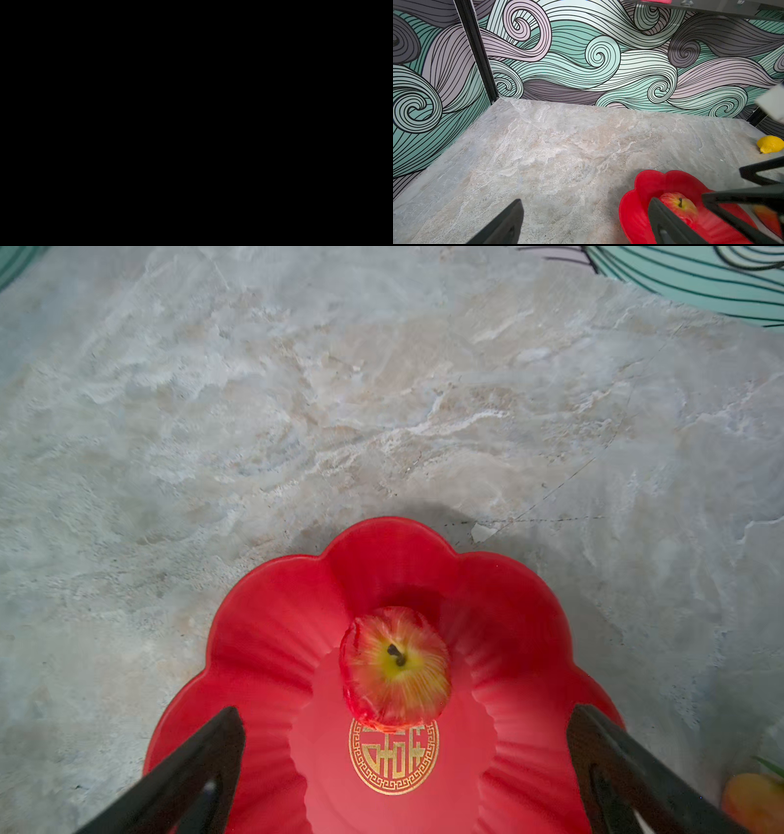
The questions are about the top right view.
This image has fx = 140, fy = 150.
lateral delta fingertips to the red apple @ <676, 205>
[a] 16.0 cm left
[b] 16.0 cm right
[b]

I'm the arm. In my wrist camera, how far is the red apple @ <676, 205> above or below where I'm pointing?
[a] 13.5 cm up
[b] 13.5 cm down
[b]

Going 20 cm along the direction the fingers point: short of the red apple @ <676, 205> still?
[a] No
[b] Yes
[a]

